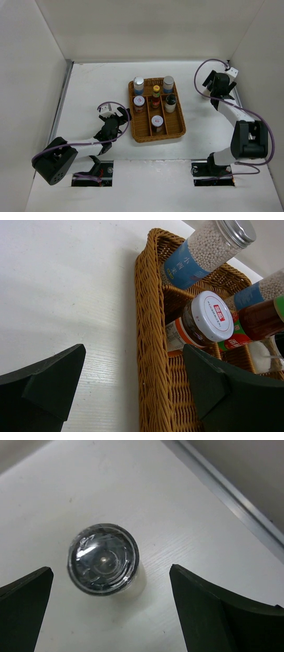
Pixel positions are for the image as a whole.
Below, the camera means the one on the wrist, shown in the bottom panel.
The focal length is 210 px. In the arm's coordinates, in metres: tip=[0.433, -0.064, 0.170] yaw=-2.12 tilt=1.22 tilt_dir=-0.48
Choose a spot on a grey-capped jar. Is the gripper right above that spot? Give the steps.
Grey-capped jar: pixel (103, 559)
Going straight down, the gripper lands at: (116, 575)
Offset right in the picture ≈ -0.011 m
Offset up in the picture ≈ 0.013 m
Picture right, in the arm's axes = (cos(yaw), sin(yaw)) = (cos(-2.12), sin(-2.12)) = (-0.522, -0.853)
Picture up, in the arm's axes = (-sin(yaw), cos(yaw)) = (0.853, -0.522)
Move = offset right * picture right + offset up * picture up = -0.011 * (-0.522, -0.853) + 0.013 * (0.853, -0.522) = (0.017, 0.003) m
Goal = tip + move = (0.433, -0.064) + (0.017, 0.003) = (0.450, -0.061) m
Length of the move = sqrt(0.017^2 + 0.003^2) = 0.017 m
Lined up (within 0.02 m)? 0.017 < 0.02, so yes
